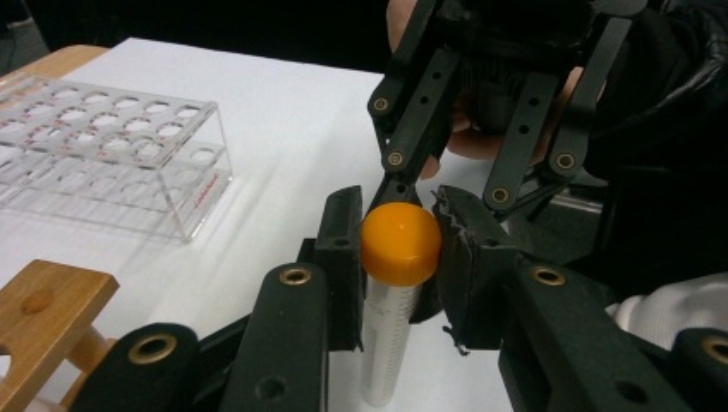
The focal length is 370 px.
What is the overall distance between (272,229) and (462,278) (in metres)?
0.227

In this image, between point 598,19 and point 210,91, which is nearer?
point 598,19

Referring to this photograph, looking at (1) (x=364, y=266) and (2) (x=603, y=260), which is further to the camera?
(2) (x=603, y=260)

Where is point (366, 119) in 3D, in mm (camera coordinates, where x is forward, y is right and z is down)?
(406, 3, -95)

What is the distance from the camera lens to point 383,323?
4.07 inches

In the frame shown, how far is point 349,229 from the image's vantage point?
0.082m

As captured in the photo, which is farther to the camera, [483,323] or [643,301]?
[643,301]

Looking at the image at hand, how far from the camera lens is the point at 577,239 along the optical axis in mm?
1185

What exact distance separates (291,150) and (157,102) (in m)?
0.120

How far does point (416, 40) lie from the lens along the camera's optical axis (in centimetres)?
14.0

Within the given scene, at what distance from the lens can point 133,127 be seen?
0.840 ft

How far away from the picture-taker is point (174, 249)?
0.265 meters

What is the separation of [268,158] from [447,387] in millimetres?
242

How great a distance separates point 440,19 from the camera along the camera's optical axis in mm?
139

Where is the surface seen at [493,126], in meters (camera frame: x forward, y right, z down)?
(0.185, 0.064, -0.040)

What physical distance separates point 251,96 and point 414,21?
0.326 metres

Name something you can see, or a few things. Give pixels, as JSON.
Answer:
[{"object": "clear graduated tube", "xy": [385, 342]}]

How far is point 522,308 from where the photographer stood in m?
0.066
